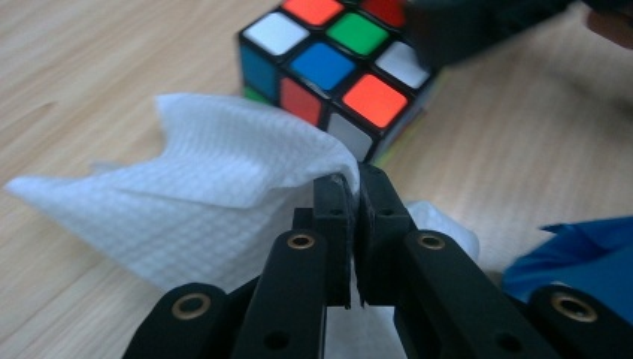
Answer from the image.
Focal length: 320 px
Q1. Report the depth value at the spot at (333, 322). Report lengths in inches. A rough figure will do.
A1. The spot at (333, 322) sits about 4 inches away.

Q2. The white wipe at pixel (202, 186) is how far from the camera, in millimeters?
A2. Approximately 124 millimeters.

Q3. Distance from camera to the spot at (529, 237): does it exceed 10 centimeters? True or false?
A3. true

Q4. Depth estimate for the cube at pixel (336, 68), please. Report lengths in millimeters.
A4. Close to 97 millimeters.

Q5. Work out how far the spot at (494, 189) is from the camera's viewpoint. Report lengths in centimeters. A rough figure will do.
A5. Its depth is about 15 centimeters.

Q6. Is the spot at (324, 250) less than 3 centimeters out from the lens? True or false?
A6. false

